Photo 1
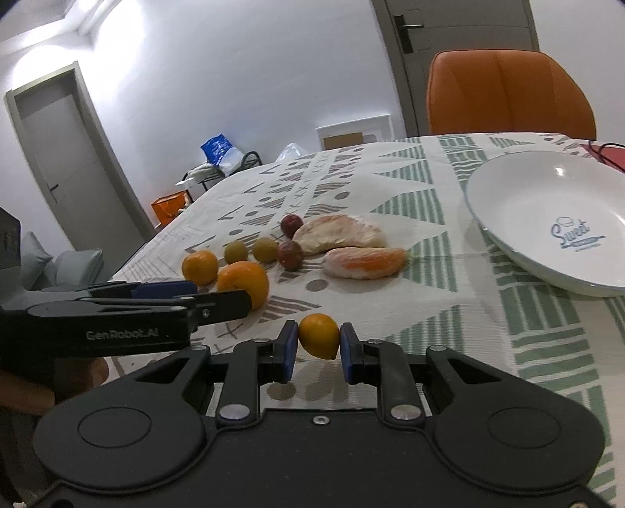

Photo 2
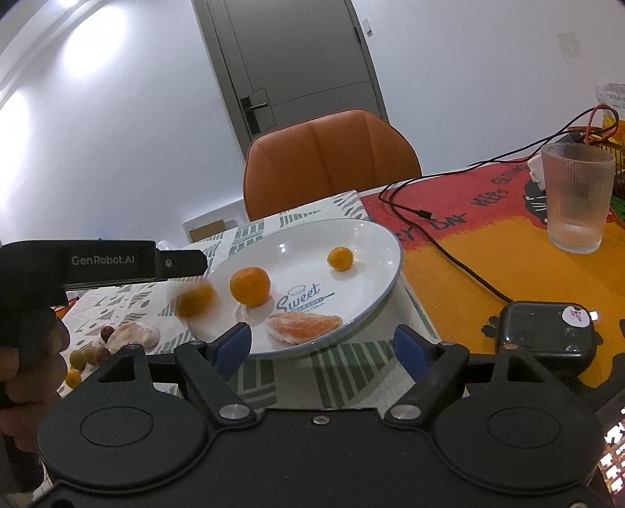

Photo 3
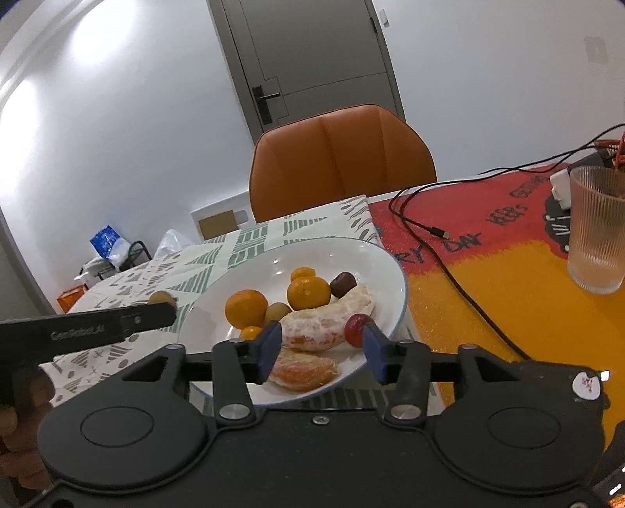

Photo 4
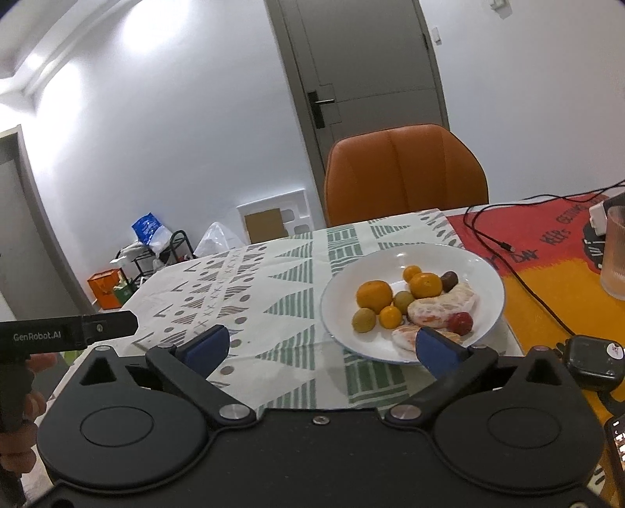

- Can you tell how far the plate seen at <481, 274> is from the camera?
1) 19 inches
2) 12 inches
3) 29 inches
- 2
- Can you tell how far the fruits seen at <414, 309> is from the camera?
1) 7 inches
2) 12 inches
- 2
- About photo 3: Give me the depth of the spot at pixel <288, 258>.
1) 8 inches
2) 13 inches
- 2
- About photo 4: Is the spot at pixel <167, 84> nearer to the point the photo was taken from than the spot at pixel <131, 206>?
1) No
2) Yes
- 2
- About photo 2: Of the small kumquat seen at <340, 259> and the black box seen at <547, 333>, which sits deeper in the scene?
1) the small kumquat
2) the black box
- 1
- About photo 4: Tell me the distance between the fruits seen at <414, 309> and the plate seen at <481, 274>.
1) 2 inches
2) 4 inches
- 2
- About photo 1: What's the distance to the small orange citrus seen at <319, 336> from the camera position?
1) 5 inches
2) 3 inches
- 1
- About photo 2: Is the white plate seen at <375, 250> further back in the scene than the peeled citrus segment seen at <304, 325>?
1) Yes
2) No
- 1
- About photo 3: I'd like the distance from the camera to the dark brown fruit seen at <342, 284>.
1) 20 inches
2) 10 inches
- 2
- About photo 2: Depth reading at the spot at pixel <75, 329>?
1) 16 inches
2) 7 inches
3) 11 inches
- 1
